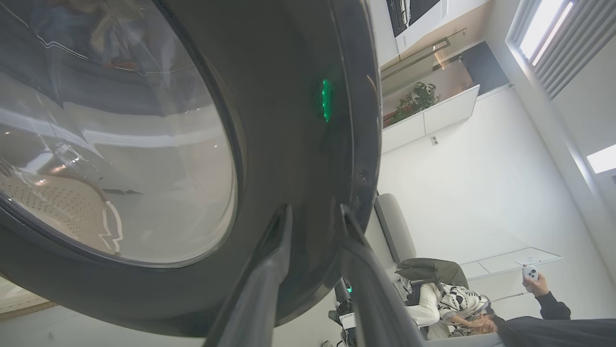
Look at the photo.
What's the depth of point [462, 297] in this frame?

1.22 m

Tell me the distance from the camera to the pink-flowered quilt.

Not found

What is the distance between the camera and the controller?

0.65 m

